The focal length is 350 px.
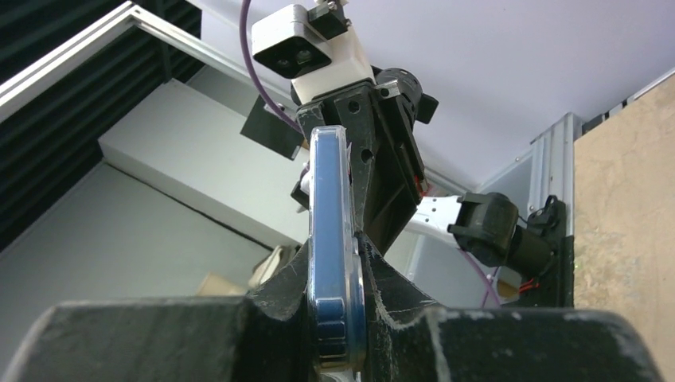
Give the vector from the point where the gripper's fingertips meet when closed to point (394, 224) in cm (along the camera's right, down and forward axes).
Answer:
(3.9, -0.5, 10.9)

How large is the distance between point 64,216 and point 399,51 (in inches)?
124.02

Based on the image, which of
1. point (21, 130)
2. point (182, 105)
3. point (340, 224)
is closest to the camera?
point (340, 224)

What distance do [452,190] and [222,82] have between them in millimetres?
3125

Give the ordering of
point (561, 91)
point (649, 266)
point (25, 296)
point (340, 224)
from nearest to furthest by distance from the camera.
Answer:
point (340, 224) → point (649, 266) → point (561, 91) → point (25, 296)

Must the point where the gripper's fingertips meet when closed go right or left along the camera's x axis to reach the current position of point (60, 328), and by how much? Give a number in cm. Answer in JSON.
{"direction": "left", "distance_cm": 2.5}

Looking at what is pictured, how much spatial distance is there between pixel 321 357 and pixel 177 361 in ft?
0.19

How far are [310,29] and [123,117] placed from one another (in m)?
3.30

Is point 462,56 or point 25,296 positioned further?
point 25,296

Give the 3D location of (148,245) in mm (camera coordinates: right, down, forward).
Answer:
(-1600, 407, 2807)

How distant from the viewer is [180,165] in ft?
9.27

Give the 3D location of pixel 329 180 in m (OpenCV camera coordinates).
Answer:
(-0.004, -0.005, 0.104)

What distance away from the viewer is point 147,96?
9.931 ft

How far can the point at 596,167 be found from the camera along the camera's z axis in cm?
50.7

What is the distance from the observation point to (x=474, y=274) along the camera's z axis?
2.212 feet

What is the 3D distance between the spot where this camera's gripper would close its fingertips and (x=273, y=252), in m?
2.80

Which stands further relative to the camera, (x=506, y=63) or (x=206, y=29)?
(x=206, y=29)

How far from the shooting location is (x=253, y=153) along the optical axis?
3030mm

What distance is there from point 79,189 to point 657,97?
3.56 metres

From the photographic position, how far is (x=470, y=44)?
2.012ft

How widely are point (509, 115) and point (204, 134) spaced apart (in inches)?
110.43

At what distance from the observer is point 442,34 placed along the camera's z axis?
62.5 centimetres

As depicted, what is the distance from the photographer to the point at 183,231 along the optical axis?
292.0 centimetres

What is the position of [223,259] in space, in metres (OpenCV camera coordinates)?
(-1.018, 0.533, 2.908)

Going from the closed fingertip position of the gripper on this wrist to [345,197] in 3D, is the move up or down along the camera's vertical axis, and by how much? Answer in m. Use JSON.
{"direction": "up", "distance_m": 0.026}

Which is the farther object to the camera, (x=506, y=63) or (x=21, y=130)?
(x=21, y=130)

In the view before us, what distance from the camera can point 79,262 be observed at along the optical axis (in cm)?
263.3
